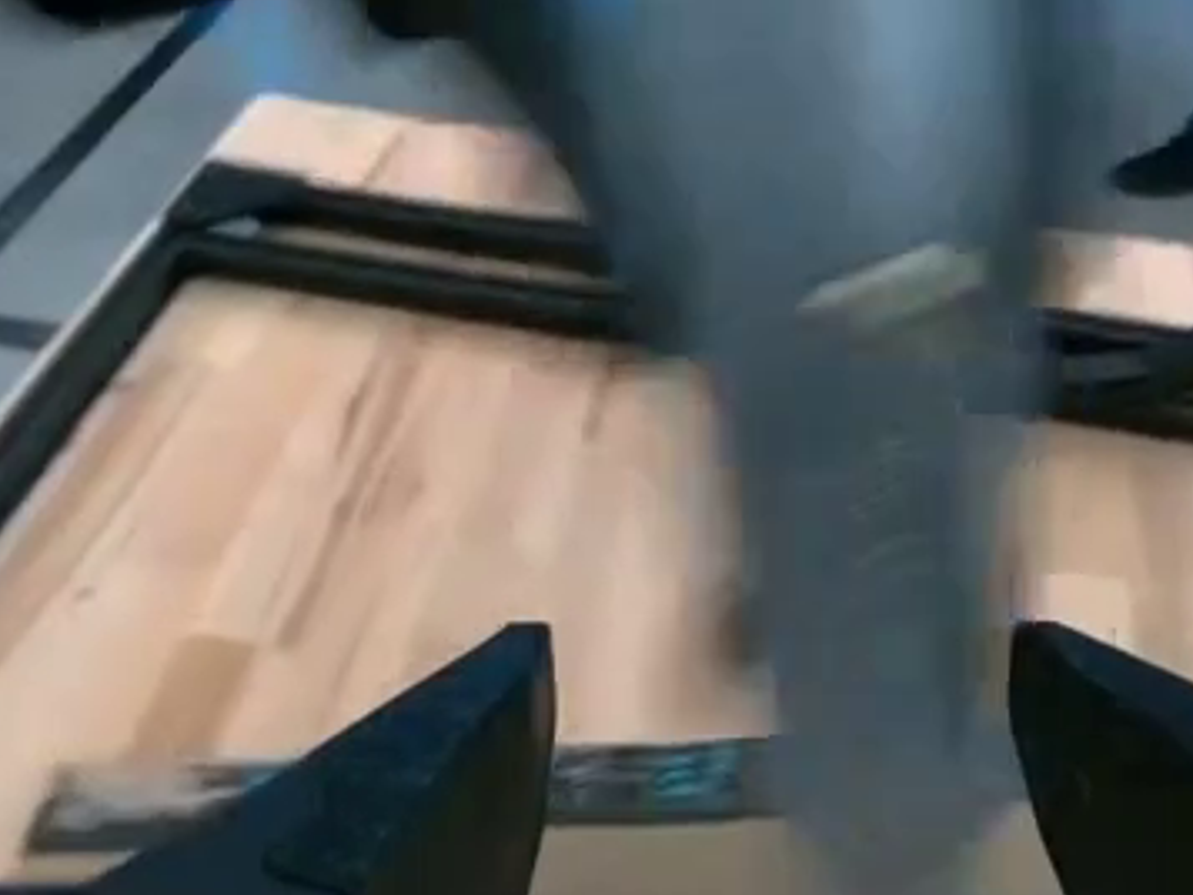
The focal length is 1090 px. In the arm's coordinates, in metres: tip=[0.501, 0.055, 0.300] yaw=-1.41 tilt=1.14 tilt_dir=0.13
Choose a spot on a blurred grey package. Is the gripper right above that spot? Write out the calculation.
Blurred grey package: at (873, 382)
Where the gripper would land: (795, 678)
Offset right in the image ≈ 0.001 m
Offset up in the image ≈ 0.002 m
Image right, in the arm's axes = (cos(yaw), sin(yaw)) = (cos(-1.41), sin(-1.41)) = (0.160, -0.987)
Image up, in the arm's axes = (-sin(yaw), cos(yaw)) = (0.987, 0.160)
Move = offset right * image right + offset up * image up = 0.001 * (0.160, -0.987) + 0.002 * (0.987, 0.160) = (0.002, -0.001) m
Goal = tip + move = (0.501, 0.055) + (0.002, -0.001) = (0.503, 0.054) m
Distance to move = sqrt(0.002^2 + (-0.001)^2) = 0.002 m
Lined up (within 0.02 m)? 0.002 < 0.02, so yes
